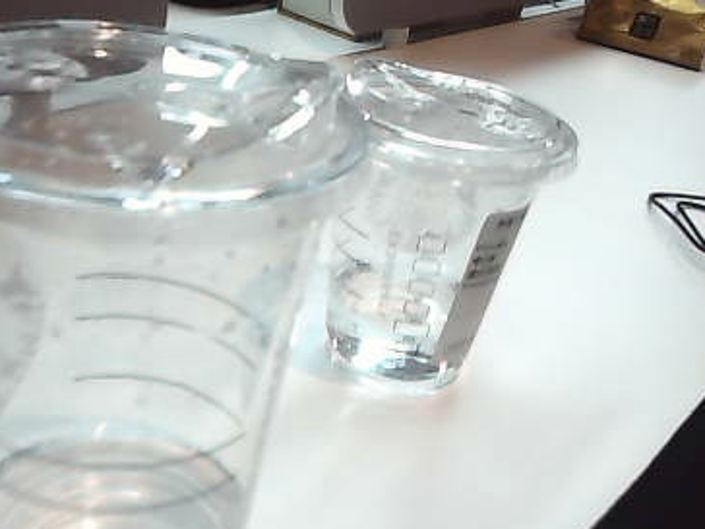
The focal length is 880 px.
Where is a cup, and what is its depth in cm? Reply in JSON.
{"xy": [461, 152], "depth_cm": 30.3}
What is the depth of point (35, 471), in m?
0.187
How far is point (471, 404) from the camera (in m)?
0.363
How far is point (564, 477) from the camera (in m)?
0.330
